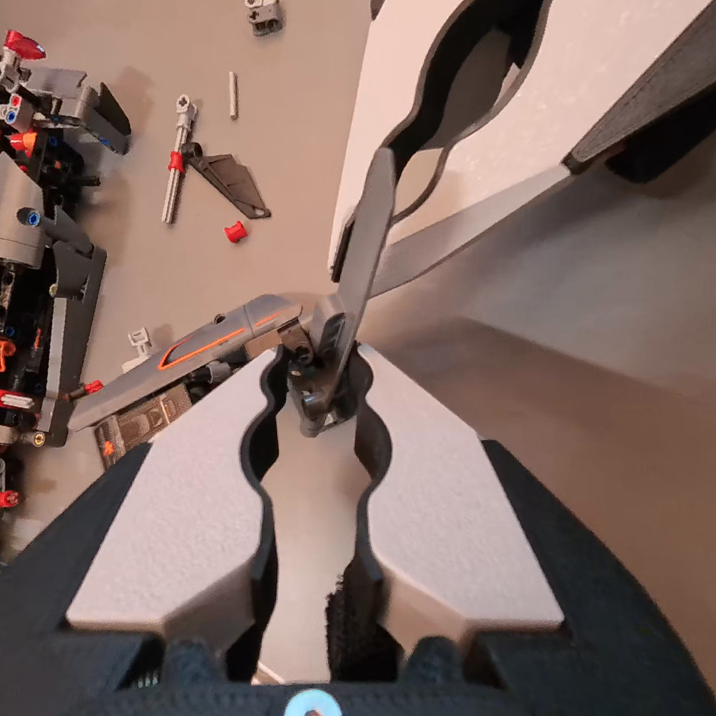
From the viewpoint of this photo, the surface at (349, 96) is 0.223 m away.
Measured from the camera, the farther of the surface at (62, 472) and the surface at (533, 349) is the surface at (62, 472).
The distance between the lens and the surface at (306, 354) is 0.142 m.
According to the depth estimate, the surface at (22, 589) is 0.060 m from the camera.
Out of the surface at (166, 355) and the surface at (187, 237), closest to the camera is the surface at (166, 355).
